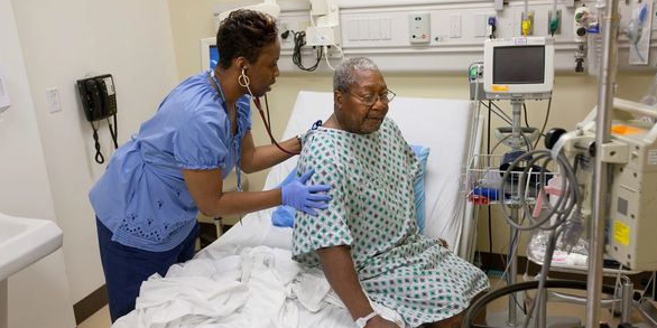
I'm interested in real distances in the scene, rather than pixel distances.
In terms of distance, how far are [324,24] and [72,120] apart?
1.20 m

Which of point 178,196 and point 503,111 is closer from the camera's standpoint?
point 178,196

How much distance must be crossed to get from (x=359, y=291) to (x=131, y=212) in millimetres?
744

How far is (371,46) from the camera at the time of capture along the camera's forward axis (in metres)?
2.63

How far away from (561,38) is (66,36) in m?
2.05

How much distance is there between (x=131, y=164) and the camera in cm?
177

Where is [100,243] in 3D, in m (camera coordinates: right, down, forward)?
(-0.74, 0.26, 1.87)

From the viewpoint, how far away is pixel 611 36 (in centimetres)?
85

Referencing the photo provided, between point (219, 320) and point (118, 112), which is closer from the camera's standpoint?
point (219, 320)

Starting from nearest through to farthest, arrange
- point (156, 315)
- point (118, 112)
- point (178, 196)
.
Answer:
point (156, 315)
point (178, 196)
point (118, 112)

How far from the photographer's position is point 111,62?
269cm

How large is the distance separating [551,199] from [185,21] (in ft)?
7.88

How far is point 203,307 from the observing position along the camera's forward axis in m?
1.51

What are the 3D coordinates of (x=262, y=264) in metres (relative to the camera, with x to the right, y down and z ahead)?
(-0.20, 0.31, 1.77)

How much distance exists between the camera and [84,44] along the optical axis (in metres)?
2.54

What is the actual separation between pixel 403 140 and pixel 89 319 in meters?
1.72

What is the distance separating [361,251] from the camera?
1.70 m

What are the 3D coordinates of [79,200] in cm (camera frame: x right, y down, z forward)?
(-112, 17, 258)

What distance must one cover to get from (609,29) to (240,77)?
1018 millimetres

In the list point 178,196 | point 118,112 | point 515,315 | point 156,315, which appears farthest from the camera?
point 118,112

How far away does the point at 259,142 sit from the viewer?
10.1ft

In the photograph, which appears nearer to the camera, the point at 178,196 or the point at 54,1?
the point at 178,196

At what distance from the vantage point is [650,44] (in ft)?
7.08
